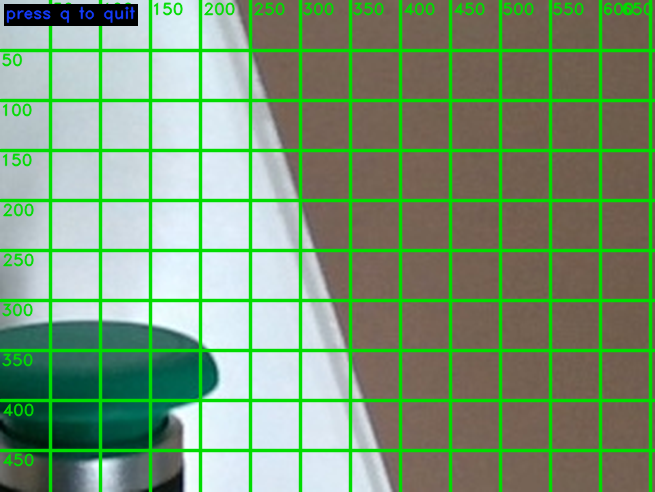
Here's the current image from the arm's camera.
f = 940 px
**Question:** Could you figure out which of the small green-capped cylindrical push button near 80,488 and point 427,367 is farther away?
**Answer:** point 427,367

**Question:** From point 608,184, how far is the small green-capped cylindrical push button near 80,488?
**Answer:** 28.1 cm

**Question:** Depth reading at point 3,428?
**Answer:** 12.4 cm

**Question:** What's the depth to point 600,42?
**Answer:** 35.8 cm

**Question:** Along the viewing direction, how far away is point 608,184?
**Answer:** 36.0 cm

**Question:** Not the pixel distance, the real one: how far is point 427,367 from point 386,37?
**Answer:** 11.1 cm

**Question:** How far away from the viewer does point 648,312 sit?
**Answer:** 36.8 cm

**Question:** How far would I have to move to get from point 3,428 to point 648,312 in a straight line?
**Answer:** 29.3 cm

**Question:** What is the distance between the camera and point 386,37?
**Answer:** 32.3 cm

